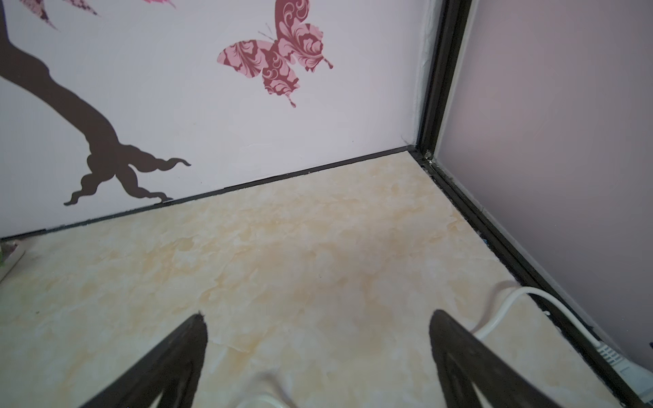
In the actual world, the point at (x=357, y=255) is how far from the point at (x=281, y=261)?
roughly 0.107m
How far off is the point at (x=166, y=301) from whoever took this picture?
roughly 0.302m
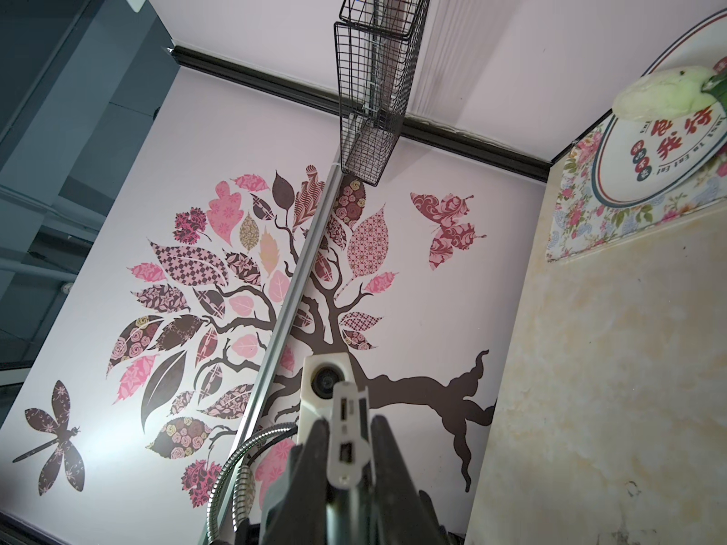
In the actual world, the point at (x=390, y=469) is how far from the point at (x=151, y=181)?
roughly 0.870m
How far off is the point at (x=390, y=469) from whoever took this picture?
roughly 0.072m
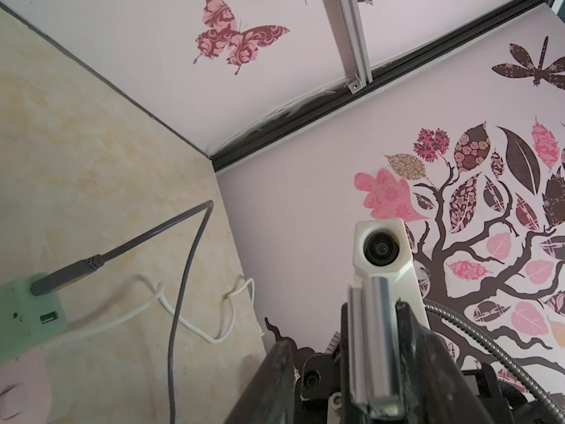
In the actual world, the point at (x=68, y=355) is how far from the point at (x=196, y=64)?
roughly 0.489m
How far off is the point at (x=528, y=313) from whoever took this picture?
roughly 0.636m
